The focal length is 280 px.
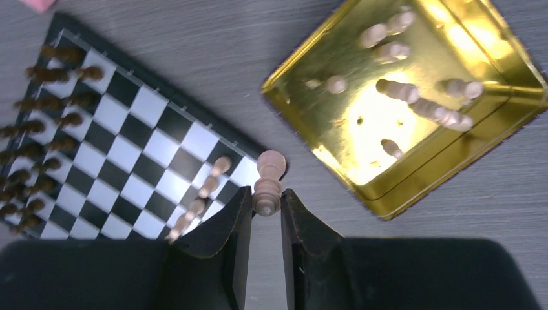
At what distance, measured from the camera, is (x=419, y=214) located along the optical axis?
305 millimetres

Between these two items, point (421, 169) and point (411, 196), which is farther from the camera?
point (421, 169)

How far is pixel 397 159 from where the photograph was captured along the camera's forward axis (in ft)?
0.947

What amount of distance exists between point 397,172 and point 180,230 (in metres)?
0.247

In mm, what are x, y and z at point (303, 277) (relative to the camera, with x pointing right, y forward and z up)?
(6, 49, -21)

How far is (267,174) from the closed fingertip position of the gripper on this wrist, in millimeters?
10

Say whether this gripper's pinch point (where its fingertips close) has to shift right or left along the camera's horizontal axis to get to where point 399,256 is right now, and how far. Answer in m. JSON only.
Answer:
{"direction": "right", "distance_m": 0.018}

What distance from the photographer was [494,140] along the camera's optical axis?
0.232 m

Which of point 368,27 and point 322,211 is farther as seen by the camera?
point 322,211

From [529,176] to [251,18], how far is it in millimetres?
321

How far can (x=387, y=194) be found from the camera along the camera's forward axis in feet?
0.943

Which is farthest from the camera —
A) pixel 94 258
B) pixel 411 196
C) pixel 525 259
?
pixel 525 259

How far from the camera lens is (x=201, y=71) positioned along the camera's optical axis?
289mm

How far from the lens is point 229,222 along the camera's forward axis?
0.092 metres

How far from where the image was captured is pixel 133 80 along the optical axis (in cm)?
28.4

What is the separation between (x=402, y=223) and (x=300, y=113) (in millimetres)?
168

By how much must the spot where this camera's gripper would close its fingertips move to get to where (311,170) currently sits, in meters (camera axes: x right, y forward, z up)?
(0.047, 0.156, 0.005)

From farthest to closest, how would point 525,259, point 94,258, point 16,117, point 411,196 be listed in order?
point 16,117 → point 525,259 → point 411,196 → point 94,258

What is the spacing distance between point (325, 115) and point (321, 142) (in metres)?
0.028

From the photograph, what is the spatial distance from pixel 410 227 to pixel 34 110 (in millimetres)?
433

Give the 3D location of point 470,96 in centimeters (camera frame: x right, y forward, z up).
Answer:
(16.8, 23.3, 5.2)

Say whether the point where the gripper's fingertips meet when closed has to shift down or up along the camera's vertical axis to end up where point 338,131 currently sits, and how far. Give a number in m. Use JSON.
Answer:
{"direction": "up", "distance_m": 0.046}

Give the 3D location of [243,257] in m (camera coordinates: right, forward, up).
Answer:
(-0.009, 0.091, -0.032)

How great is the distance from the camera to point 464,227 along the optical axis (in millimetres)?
303

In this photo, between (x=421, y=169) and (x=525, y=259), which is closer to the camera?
(x=421, y=169)

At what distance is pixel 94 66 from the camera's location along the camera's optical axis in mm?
284

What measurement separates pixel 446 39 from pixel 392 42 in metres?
0.061
